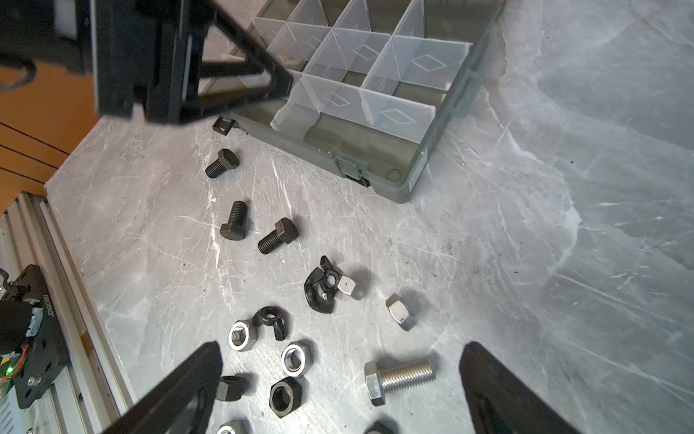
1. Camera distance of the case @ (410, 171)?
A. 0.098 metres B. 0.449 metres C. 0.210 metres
C. 0.210 metres
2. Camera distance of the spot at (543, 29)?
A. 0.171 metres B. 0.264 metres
B. 0.264 metres
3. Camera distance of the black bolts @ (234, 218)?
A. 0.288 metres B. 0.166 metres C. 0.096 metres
A. 0.288 metres
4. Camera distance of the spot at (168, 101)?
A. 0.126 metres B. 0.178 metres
A. 0.126 metres
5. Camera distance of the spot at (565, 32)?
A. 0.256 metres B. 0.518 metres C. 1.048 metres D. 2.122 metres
A. 0.256 metres
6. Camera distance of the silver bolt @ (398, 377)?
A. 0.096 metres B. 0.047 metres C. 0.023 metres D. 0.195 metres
D. 0.195 metres
